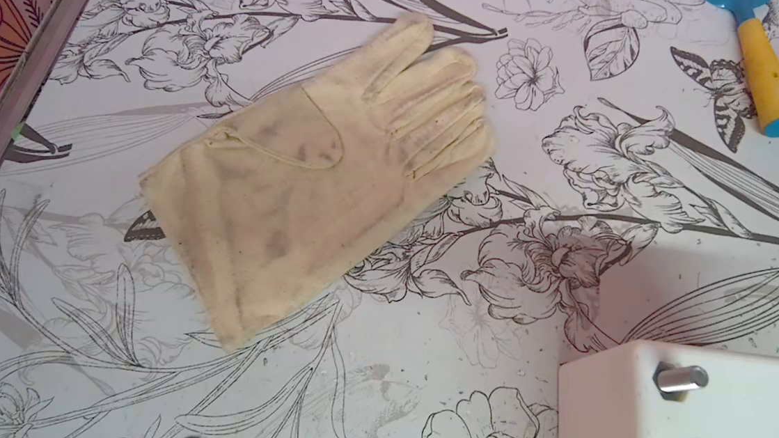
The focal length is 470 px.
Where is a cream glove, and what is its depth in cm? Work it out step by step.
Position in the image: (319, 175)
Endpoints: (183, 265), (476, 67)
Size in pixels = sqrt((476 - 183)**2 + (265 - 67)**2) = 354 px
Physical size ~ 23.7 cm
Distance from the camera = focal length * physical size / size in pixels = 470 * 23.7 / 354 = 31.5 cm
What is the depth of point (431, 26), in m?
0.371
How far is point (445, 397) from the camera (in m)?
0.282
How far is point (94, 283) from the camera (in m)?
0.292
